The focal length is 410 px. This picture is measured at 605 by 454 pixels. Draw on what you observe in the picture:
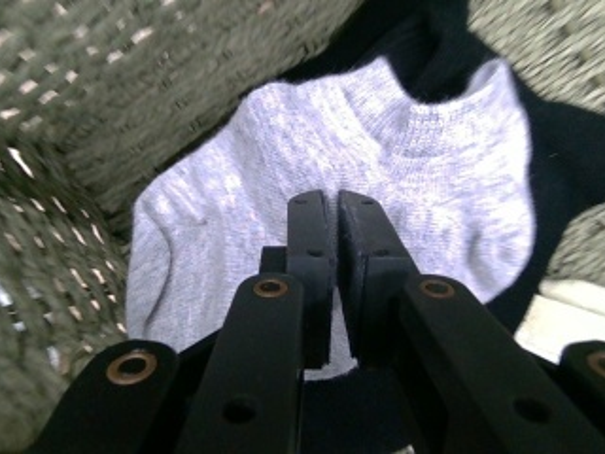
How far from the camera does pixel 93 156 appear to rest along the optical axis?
16.0 centimetres

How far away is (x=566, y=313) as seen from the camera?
143mm

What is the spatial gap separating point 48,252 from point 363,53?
11.7 centimetres

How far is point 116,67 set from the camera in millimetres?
138

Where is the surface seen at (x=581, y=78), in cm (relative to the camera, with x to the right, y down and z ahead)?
(10.3, -5.5, 14.9)

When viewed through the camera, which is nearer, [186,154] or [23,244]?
[23,244]

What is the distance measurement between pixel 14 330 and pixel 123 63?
9.1 centimetres

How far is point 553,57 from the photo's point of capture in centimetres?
14.9

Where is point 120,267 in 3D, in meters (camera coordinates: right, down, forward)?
(-0.067, 0.015, 0.151)

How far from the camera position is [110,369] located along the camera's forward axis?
0.059 metres

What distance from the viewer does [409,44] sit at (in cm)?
12.9

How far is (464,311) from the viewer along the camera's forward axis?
69 mm

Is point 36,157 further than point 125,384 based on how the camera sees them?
Yes

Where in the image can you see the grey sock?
(375, 178)

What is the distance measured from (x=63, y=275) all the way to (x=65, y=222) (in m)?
0.024

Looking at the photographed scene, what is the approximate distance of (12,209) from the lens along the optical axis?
0.377 feet

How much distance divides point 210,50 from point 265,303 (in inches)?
4.74

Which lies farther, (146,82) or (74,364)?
(146,82)
